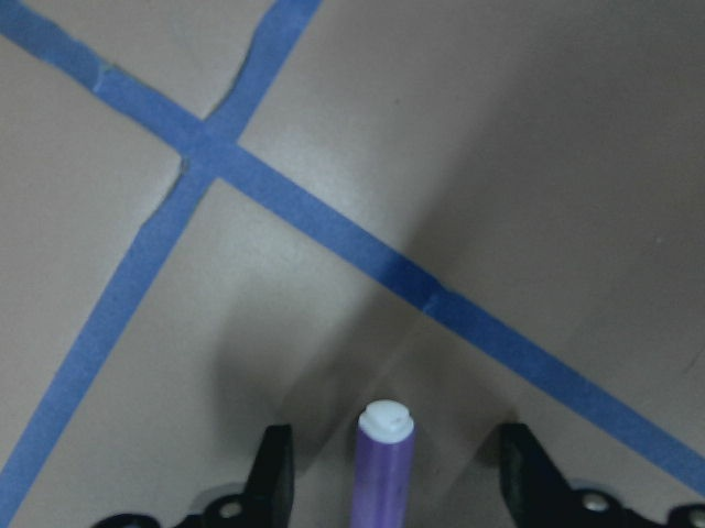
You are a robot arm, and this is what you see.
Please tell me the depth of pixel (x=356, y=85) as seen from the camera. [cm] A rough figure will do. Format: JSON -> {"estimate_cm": 13}
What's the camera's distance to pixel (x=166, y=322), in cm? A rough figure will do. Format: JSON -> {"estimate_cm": 14}
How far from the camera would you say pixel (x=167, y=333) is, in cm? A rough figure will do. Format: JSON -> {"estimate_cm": 15}
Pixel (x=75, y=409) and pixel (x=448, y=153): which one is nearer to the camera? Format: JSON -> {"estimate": "pixel (x=448, y=153)"}
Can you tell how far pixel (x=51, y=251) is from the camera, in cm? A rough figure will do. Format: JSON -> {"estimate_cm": 14}
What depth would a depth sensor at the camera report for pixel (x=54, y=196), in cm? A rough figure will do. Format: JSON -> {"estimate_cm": 14}
